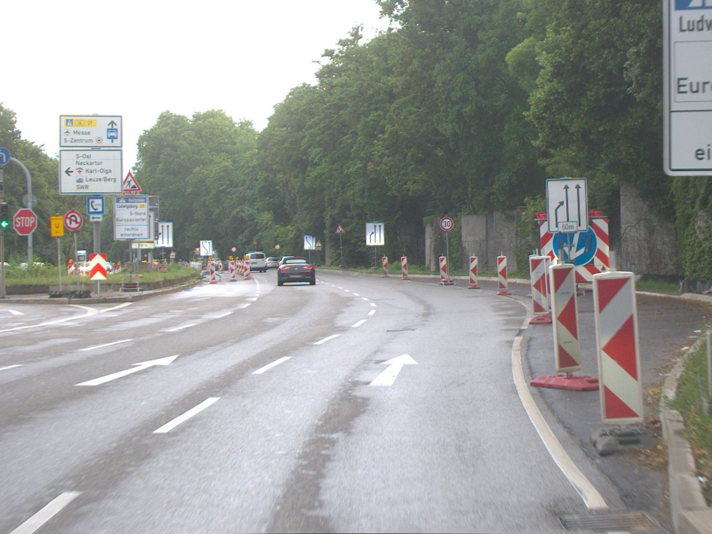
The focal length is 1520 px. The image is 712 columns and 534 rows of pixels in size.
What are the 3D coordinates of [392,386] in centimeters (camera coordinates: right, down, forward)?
(38, 124, 1593)

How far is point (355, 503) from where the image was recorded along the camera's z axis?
8.74 metres

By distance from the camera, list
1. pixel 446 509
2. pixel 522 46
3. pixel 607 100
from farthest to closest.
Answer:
pixel 522 46, pixel 607 100, pixel 446 509

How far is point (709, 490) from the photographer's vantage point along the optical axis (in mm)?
8302

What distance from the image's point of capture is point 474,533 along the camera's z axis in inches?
308

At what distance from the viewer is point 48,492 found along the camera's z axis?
9.04m

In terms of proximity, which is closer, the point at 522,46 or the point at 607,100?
the point at 607,100

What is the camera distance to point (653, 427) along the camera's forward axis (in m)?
11.0

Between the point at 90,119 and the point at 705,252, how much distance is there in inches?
807

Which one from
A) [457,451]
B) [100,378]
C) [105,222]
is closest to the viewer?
[457,451]

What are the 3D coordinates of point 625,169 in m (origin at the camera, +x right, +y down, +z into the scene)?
(9.73, -3.51, 55.04)

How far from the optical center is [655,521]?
8.32 meters

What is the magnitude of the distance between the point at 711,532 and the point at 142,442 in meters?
5.29

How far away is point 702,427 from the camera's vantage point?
10.3 meters

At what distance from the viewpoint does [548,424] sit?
12463 mm

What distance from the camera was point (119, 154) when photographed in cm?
5089

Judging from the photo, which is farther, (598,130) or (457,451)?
(598,130)

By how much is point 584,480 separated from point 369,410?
4.06m

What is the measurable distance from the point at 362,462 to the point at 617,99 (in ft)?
148

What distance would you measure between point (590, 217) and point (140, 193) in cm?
1777

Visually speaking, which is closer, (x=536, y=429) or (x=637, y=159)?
(x=536, y=429)

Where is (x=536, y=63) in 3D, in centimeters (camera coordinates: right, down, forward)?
(793, -888, 6708)

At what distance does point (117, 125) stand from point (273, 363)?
32.8 metres
